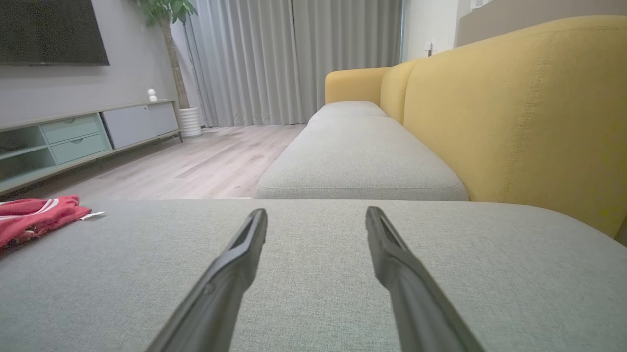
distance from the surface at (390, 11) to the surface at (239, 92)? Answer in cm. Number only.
228.5

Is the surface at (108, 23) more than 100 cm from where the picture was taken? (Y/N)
Y

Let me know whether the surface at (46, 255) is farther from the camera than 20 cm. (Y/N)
Y

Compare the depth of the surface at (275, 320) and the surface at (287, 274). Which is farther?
surface at (287, 274)

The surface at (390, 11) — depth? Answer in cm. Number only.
317.7

